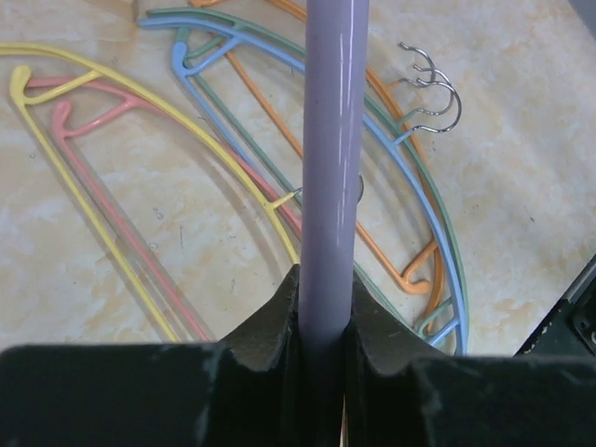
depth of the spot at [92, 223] around 312 millimeters
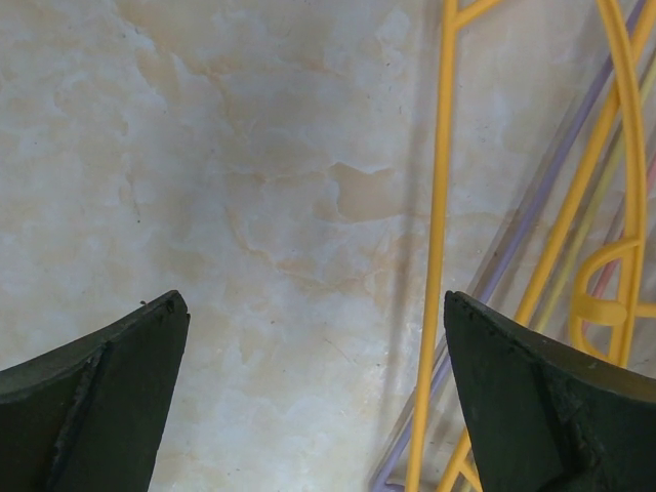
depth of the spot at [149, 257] around 221 millimeters
